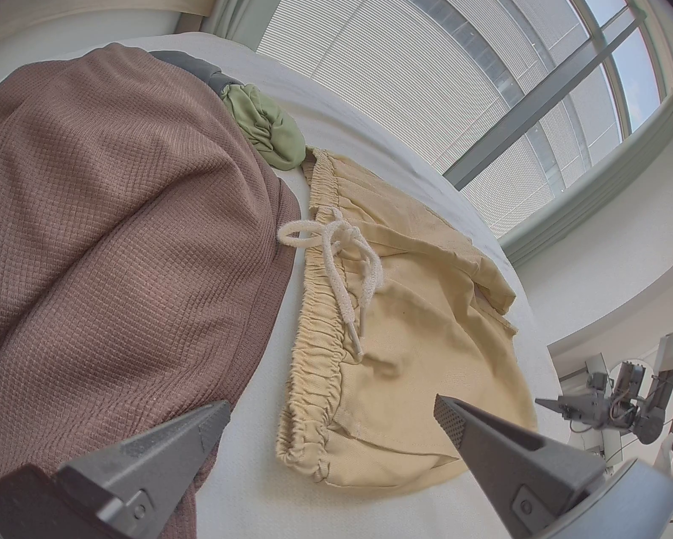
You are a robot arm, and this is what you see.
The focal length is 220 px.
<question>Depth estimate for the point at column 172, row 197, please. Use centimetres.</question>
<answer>9.4 centimetres</answer>
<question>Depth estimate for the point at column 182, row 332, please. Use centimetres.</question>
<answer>8.0 centimetres</answer>
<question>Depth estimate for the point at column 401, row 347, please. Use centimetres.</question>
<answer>17.4 centimetres</answer>
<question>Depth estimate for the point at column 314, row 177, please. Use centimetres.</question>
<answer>22.2 centimetres</answer>
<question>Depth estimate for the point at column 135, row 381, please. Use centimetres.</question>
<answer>5.7 centimetres</answer>
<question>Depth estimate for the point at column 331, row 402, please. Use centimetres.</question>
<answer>10.2 centimetres</answer>
